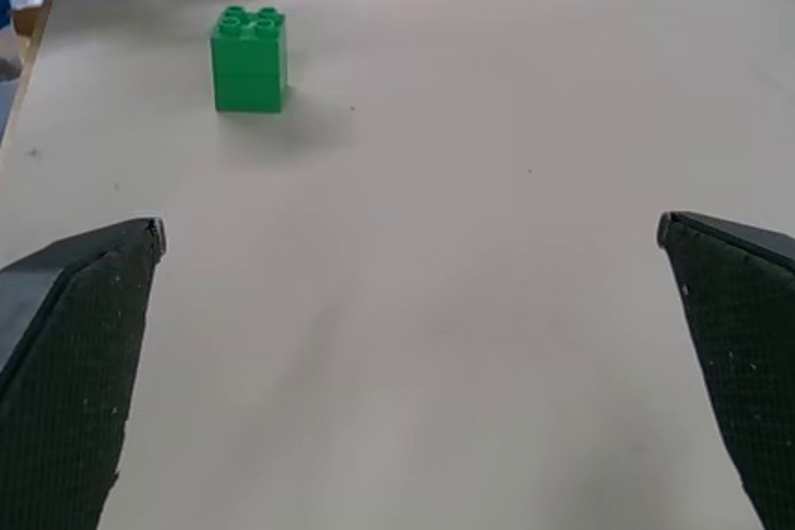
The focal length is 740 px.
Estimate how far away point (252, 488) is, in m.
0.192
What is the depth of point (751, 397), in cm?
8.1
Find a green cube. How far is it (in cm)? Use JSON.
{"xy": [251, 56], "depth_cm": 33.3}
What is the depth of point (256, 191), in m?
0.303
